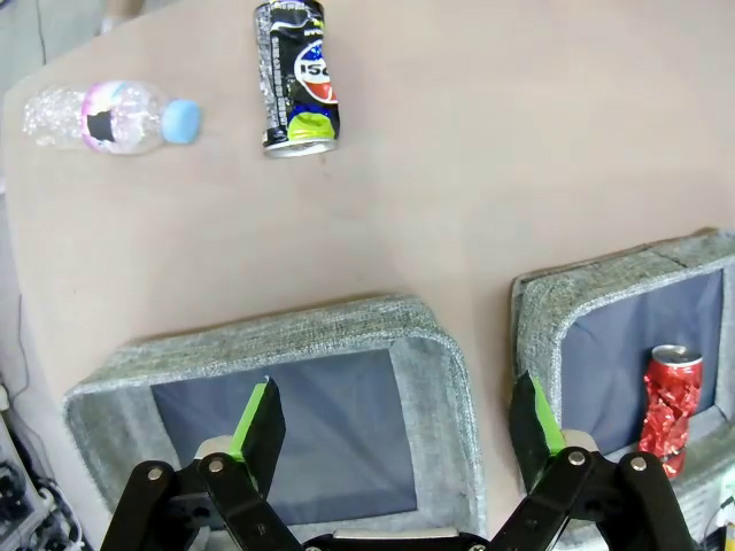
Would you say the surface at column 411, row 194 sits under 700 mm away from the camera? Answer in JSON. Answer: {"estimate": true}
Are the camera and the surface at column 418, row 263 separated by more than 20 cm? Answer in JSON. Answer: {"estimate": true}
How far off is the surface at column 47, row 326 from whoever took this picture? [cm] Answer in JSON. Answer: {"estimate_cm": 29.3}
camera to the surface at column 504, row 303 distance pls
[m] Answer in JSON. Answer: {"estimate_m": 0.329}
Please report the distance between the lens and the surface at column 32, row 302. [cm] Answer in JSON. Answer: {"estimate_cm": 28.8}
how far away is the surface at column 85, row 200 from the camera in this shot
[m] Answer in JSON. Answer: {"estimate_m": 0.280}
